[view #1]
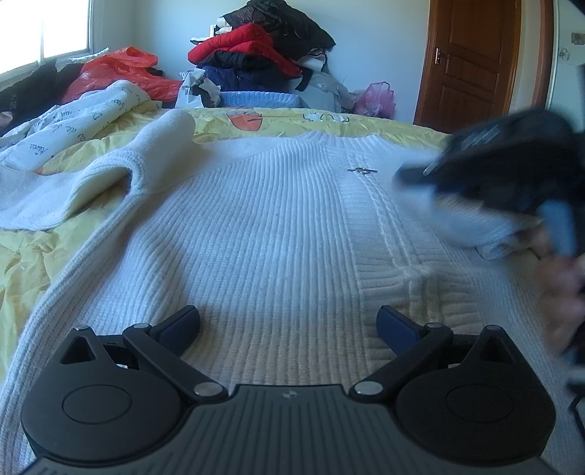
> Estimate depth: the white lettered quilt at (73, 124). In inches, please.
13.1 in
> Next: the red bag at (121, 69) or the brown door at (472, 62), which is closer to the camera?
The red bag
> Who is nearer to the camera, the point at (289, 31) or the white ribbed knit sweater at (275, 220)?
The white ribbed knit sweater at (275, 220)
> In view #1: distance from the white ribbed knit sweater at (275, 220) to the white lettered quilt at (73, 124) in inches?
16.8 in
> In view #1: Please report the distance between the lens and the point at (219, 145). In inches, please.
13.6 in
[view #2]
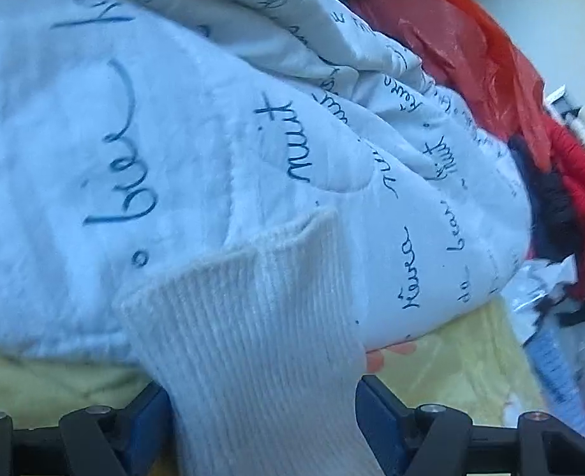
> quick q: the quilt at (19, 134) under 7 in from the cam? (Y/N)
Y
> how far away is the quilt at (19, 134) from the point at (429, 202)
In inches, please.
7.8 in
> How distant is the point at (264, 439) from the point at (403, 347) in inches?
4.1 in
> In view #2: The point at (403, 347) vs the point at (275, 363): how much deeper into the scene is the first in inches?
3.1 in
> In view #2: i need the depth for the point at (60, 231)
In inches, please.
4.2 in
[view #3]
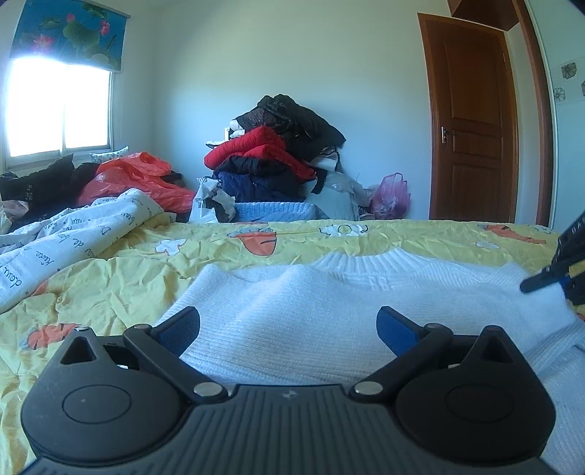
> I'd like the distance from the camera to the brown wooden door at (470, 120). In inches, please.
67.6 in
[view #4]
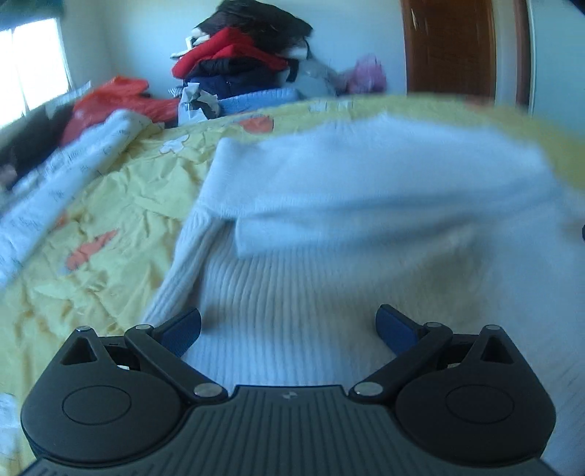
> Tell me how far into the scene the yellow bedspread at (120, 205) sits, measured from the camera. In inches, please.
12.5 in
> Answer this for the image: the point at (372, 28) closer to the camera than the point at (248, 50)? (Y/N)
N
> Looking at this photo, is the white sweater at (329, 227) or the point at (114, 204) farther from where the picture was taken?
The point at (114, 204)
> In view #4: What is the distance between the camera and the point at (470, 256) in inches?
6.4 in
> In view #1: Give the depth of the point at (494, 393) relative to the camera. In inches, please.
1.8 in
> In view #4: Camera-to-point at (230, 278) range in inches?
6.7 in
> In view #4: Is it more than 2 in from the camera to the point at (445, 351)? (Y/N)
Y
